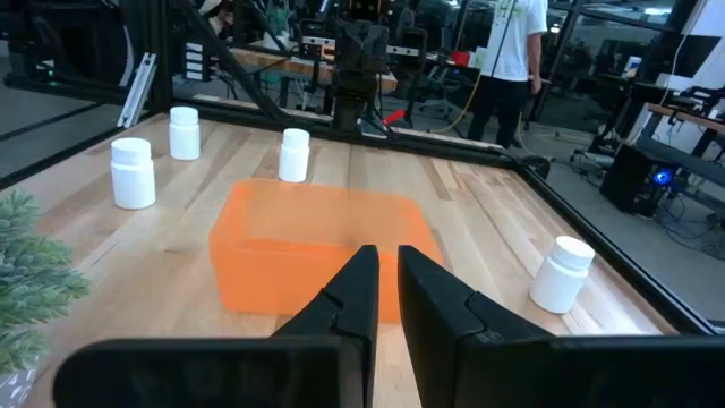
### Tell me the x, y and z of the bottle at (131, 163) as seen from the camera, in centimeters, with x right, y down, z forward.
(-23.7, -4.1, 38.1)

